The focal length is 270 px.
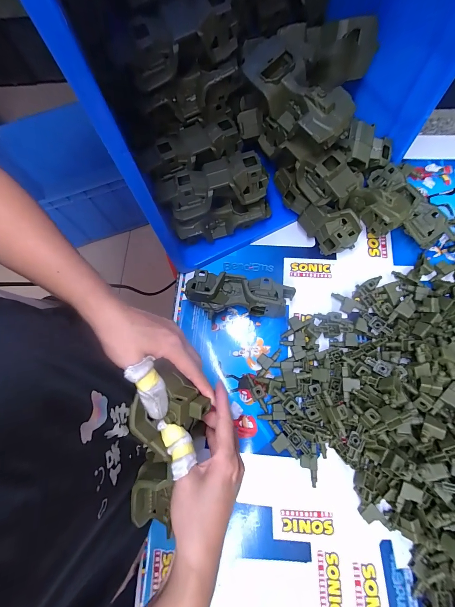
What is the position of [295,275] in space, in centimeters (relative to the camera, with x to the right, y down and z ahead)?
(13.2, -5.4, 52.7)

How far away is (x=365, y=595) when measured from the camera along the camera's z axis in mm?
380

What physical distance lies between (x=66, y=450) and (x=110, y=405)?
56 millimetres

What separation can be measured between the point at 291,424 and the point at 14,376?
1.270ft

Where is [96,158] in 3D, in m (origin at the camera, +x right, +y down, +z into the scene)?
(-0.693, -0.770, 1.456)

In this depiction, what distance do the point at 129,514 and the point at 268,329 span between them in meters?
0.331

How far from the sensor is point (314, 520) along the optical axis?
1.340 feet

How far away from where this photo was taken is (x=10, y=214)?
25.5 centimetres

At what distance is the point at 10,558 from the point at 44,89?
100.73 inches

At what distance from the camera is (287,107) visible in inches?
15.95

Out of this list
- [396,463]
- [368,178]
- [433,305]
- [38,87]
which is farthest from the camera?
[38,87]

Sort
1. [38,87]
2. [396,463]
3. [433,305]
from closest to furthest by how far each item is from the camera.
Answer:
1. [396,463]
2. [433,305]
3. [38,87]

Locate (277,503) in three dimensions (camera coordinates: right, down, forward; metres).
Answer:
(0.078, 0.311, 0.423)

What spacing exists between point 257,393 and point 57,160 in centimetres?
166.4

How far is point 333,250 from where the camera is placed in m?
0.488

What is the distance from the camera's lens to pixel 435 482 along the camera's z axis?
1.153ft

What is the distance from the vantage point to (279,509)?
0.419 meters

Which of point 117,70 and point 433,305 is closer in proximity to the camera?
point 117,70

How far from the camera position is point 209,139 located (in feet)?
1.541

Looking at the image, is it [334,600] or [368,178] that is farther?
[368,178]

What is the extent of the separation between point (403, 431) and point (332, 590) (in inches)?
9.81

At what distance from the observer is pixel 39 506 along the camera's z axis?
0.528 ft

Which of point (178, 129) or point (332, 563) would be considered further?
point (178, 129)
